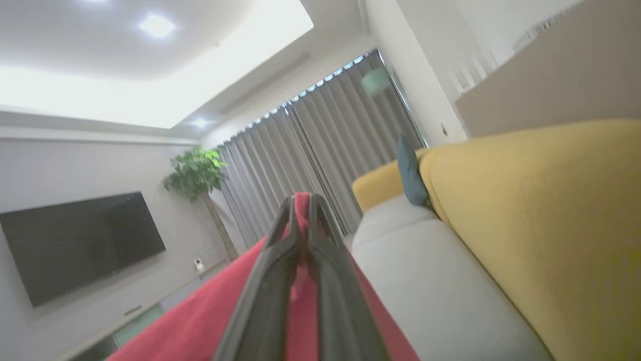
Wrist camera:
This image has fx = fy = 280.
**Could you tell me the width of the wall television at pixel <77, 243>? Measure in meters. Reply in plain English.**
The true width of the wall television at pixel <77, 243> is 0.72 meters.

**Pick the farther one: the teal pillow at pixel <409, 174> or the wall television at pixel <77, 243>. Reply in plain English.**
Ranking the teal pillow at pixel <409, 174> and the wall television at pixel <77, 243> by depth, the farther comes out as the wall television.

**longest dimension the wall television at pixel <77, 243>
Measure in meters. Reply in plain English.**
The object referred to as the wall television at pixel <77, 243> is roughly 1.21 meters long.

